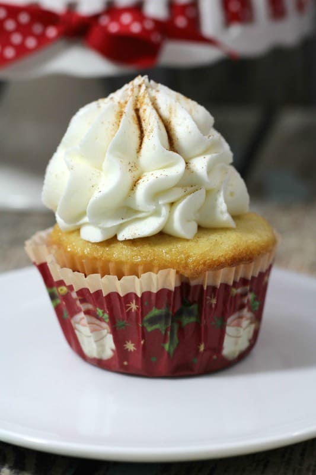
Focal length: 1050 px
### Measure the width of the cupcake near (x=151, y=238) from the image. Tell me briefly.
I'd say 6.4cm.

### Estimate the white frosting swirl's real width, not how big it looks in the image. Tell me briefly.
Approximately 5.2cm.

### Compute the norm of the vector from the white frosting swirl near (x=143, y=167) to the red cupcake liner near (x=157, y=315). Tell me briefly.
Looks like 4.1cm.

